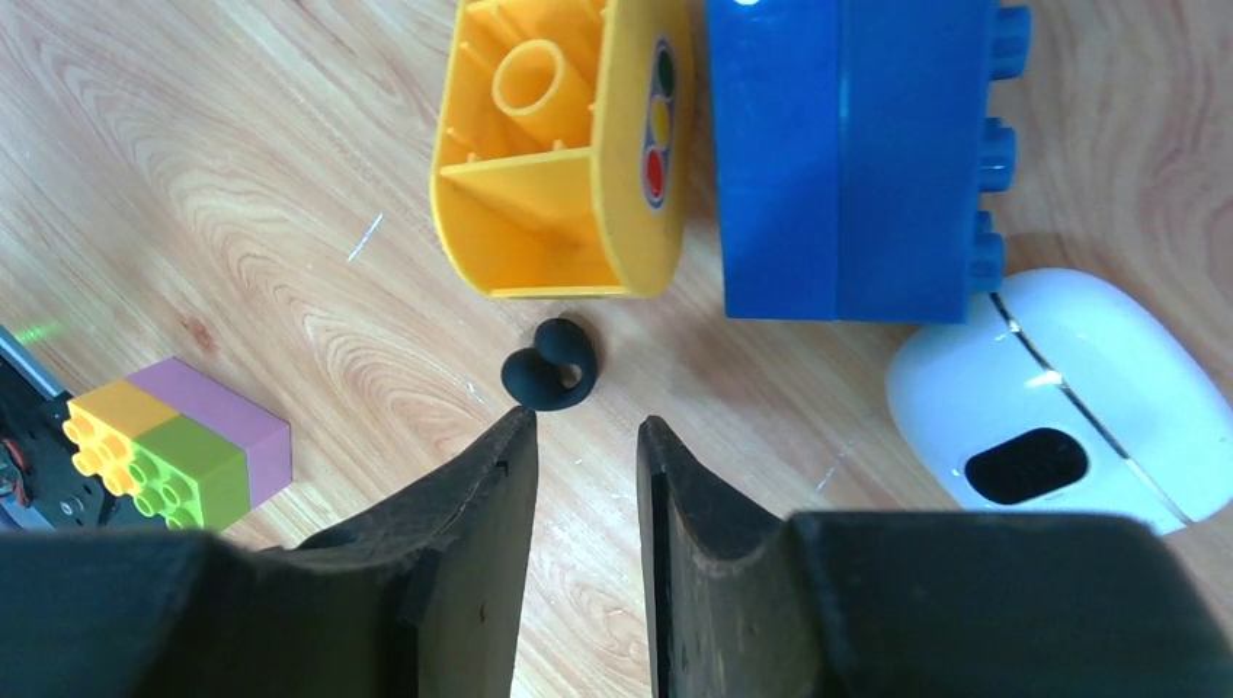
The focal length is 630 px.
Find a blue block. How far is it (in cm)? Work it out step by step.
Pixel: (862, 149)
Edge pixels: (717, 161), (1014, 161)
Size in pixels = 1014 − 717 = 297 px
True size ≈ 4.3 cm
Distance from the camera = focal length × true size / size in pixels = 630 × 4.3 / 297 = 9.1 cm
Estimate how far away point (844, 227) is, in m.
0.10
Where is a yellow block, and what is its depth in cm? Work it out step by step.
Pixel: (117, 413)
Edge pixels: (89, 475), (134, 387)
Size in pixels = √((134 − 89)² + (475 − 387)²) = 99 px
True size ≈ 3.6 cm
Distance from the camera = focal length × true size / size in pixels = 630 × 3.6 / 99 = 22.9 cm
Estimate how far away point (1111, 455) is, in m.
0.10
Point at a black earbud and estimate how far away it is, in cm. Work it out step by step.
Pixel: (537, 370)
Edge pixels: (532, 348), (584, 398)
Size in pixels = √((584 − 532)² + (398 − 348)²) = 72 px
True size ≈ 1.9 cm
Distance from the camera = focal length × true size / size in pixels = 630 × 1.9 / 72 = 16.6 cm
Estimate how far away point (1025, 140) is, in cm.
11.0
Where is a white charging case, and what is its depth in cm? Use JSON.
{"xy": [1063, 415], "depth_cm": 10.3}
